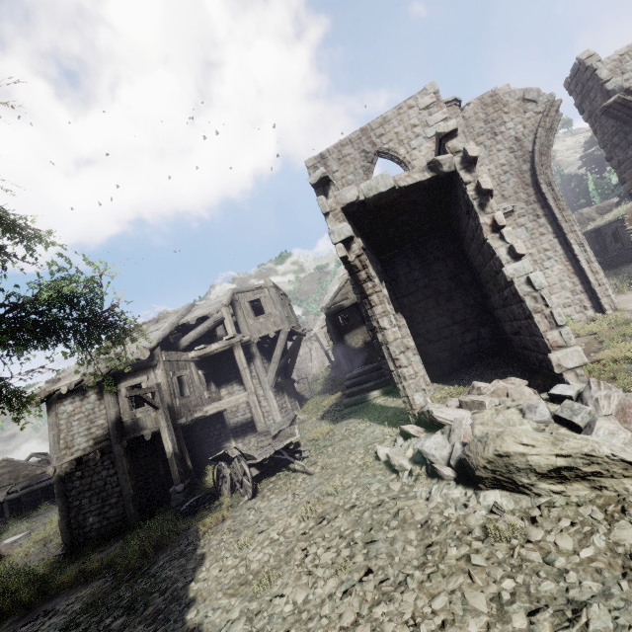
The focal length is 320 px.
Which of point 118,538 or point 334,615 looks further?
point 118,538

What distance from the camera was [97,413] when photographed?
12.8 m

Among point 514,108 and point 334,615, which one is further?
point 514,108

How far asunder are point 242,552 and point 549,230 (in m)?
13.5

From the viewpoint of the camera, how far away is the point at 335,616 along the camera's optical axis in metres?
3.64

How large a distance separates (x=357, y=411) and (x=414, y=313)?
453cm

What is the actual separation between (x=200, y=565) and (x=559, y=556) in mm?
6101

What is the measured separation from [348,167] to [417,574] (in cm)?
1378

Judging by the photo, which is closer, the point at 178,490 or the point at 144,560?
the point at 144,560

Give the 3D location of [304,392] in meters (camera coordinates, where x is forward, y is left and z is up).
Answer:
(30.27, 1.09, -7.33)

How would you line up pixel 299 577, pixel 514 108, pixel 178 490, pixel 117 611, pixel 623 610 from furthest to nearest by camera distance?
1. pixel 514 108
2. pixel 178 490
3. pixel 117 611
4. pixel 299 577
5. pixel 623 610

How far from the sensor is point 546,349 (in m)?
6.59

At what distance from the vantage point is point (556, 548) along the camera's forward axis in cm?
329

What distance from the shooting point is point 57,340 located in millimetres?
5082

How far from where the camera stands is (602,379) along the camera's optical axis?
21.0ft

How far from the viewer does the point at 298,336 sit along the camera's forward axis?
2141 cm

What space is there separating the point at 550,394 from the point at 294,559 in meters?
5.13

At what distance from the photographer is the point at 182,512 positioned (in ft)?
30.2

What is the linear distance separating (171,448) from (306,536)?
7393 mm

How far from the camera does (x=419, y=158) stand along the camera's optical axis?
1264 centimetres

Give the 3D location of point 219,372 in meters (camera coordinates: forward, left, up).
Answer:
(17.34, 5.28, -3.12)

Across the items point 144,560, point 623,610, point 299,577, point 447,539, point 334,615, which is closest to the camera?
point 623,610

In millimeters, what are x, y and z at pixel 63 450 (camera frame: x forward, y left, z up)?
(12648, 10099, -5395)
